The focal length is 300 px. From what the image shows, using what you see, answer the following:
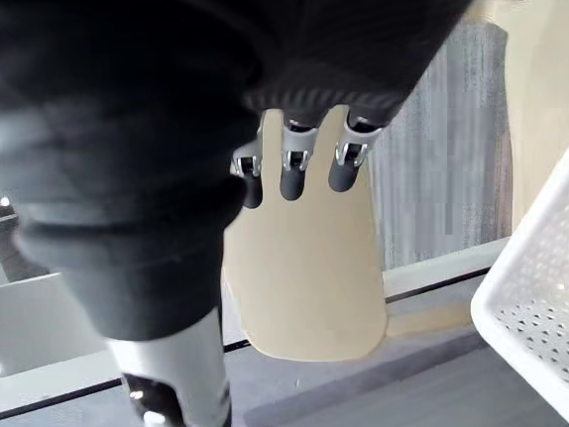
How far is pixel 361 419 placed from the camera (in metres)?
0.411

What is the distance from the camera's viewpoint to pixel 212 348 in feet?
0.219

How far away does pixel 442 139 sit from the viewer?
93.0 centimetres

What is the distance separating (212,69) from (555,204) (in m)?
0.306

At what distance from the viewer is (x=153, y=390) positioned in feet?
0.199

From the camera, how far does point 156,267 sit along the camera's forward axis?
0.170 ft

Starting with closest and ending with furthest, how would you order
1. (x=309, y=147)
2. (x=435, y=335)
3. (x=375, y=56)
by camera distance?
1. (x=375, y=56)
2. (x=309, y=147)
3. (x=435, y=335)

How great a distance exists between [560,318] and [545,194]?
0.434 ft

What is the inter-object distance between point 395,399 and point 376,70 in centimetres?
49.9

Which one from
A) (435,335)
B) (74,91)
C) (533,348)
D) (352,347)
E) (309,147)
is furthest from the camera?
(435,335)

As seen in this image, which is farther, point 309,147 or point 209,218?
point 309,147

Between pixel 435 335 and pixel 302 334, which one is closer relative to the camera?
pixel 302 334

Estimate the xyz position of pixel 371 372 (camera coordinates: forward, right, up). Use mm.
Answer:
(500, 146, -268)

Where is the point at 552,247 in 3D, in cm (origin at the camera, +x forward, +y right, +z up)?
(27.6, 23.6, -3.0)

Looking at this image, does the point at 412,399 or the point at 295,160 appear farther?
the point at 412,399

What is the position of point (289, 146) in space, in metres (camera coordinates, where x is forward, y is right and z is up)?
(0.169, 0.003, 0.037)

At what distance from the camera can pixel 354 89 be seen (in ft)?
0.240

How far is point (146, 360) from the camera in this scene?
0.058m

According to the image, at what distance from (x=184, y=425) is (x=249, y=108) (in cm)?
7.2

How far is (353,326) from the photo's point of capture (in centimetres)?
37.2

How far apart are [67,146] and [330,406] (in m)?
0.512

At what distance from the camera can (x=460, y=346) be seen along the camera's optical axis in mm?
533

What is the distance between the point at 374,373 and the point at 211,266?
0.533 m
